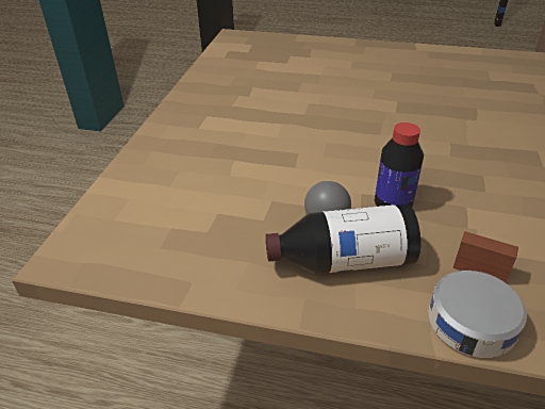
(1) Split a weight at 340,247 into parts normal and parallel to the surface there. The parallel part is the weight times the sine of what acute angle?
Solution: 58 deg
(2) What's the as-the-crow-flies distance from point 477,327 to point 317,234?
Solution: 172 mm
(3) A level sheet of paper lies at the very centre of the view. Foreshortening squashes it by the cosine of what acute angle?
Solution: 50 deg
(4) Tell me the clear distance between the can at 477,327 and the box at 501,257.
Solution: 25 mm
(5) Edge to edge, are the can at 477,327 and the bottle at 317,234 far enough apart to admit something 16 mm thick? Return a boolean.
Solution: true
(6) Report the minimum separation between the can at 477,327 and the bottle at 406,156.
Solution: 129 mm
